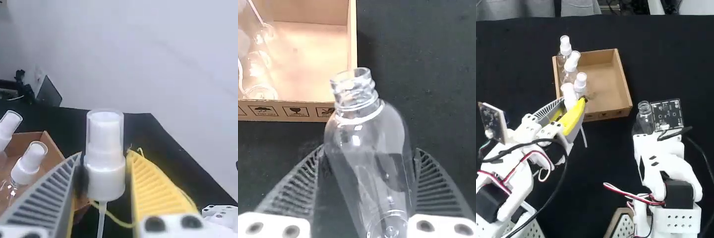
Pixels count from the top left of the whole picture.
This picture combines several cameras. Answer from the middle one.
3D dist point (x=256, y=27) to point (x=452, y=109): 0.258 m
3D dist the box at (x=309, y=54) to point (x=355, y=145): 0.214 m
3D dist point (x=337, y=37) to point (x=414, y=120): 0.146 m
3D dist point (x=396, y=179) to point (x=244, y=164): 0.177 m
proximity winner point (x=355, y=145) vs the box at (x=309, y=54): point (x=355, y=145)
